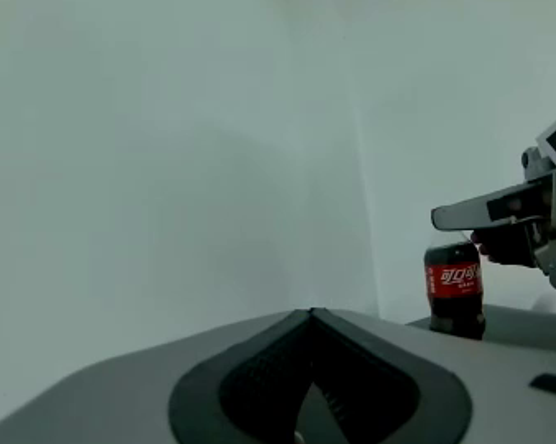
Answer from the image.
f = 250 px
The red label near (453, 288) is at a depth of 22 centimeters.
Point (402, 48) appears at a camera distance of 51 centimeters.
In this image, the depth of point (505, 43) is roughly 36 centimeters.
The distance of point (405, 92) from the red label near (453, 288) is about 51 centimeters.
